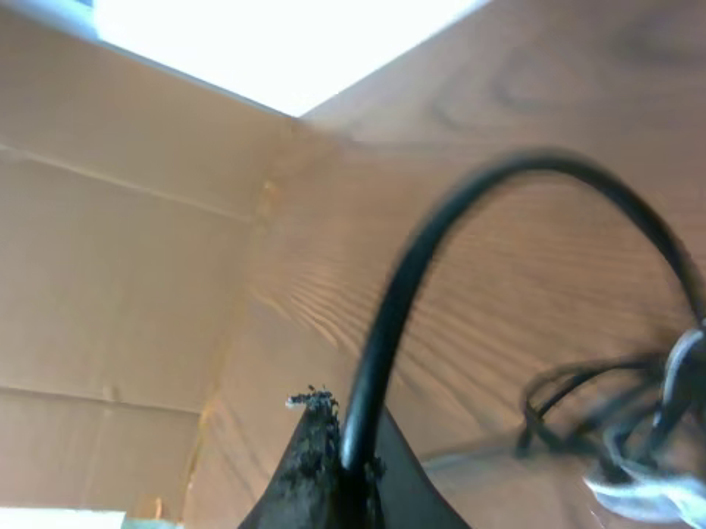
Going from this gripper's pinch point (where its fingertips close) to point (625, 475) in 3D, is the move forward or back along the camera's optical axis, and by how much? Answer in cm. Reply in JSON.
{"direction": "forward", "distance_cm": 12.7}

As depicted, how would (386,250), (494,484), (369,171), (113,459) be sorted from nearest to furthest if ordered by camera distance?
1. (494,484)
2. (386,250)
3. (369,171)
4. (113,459)

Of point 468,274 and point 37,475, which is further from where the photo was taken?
point 37,475

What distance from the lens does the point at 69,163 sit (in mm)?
781

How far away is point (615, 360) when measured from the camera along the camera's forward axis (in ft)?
0.786

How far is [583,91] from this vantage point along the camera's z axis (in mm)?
300

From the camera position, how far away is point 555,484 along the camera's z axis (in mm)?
251

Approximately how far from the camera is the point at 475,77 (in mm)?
409

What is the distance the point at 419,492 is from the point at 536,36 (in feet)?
1.222

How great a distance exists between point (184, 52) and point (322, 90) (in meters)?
0.233

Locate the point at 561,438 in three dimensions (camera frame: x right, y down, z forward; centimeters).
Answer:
(10.9, 9.2, 25.5)

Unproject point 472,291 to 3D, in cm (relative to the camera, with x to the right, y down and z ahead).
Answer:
(8.5, 1.9, 34.4)

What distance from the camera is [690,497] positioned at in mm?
198

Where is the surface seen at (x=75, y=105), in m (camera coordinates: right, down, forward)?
(-0.465, -0.267, 0.775)

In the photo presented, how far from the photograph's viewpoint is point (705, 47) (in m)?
0.240

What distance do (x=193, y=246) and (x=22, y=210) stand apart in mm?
279

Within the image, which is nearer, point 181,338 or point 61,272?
point 61,272

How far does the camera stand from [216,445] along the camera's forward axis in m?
0.808

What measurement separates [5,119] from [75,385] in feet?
1.506

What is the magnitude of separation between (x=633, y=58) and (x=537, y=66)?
0.256 feet

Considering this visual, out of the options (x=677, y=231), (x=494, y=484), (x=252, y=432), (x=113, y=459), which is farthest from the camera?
(x=113, y=459)

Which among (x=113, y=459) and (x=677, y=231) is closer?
(x=677, y=231)

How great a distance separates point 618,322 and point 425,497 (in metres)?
0.218

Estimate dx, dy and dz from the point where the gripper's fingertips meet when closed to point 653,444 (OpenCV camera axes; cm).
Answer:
(13.7, 4.5, 12.0)

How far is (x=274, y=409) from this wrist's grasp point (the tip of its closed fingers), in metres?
0.555

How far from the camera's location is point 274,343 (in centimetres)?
68.3

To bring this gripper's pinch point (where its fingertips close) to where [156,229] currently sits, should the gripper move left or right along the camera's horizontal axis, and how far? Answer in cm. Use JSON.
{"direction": "left", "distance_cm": 35.1}
